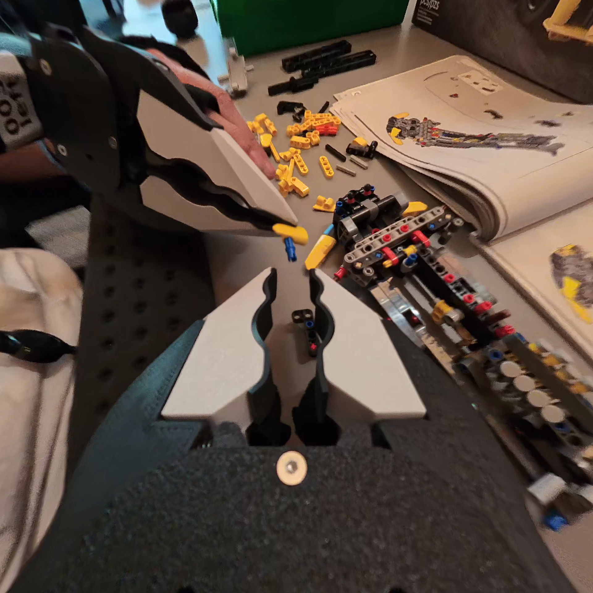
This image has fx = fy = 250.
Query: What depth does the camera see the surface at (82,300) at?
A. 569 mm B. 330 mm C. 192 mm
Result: C. 192 mm
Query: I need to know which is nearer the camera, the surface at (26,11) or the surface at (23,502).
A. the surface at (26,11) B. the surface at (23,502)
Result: B. the surface at (23,502)
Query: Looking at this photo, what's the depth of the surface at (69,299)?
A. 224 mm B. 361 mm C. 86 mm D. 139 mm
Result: A. 224 mm
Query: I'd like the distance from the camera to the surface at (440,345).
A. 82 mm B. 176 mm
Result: B. 176 mm
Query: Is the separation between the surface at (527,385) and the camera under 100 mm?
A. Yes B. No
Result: B. No
